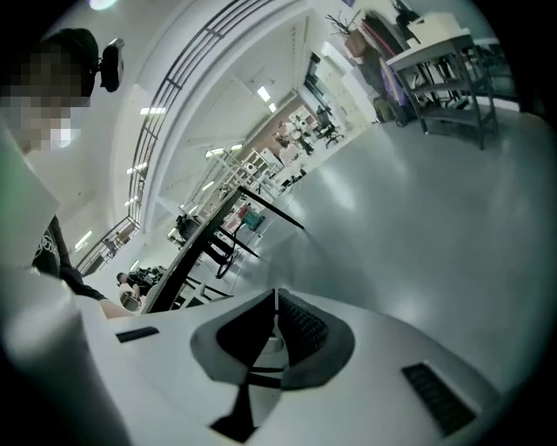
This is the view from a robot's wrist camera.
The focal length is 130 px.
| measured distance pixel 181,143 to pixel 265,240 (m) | 2.77 |
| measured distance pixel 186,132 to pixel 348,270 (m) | 3.42 |
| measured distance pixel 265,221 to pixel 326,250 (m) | 1.53 |
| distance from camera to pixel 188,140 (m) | 2.61 |
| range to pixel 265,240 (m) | 1.78 |
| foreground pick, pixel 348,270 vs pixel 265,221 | pixel 348,270 |
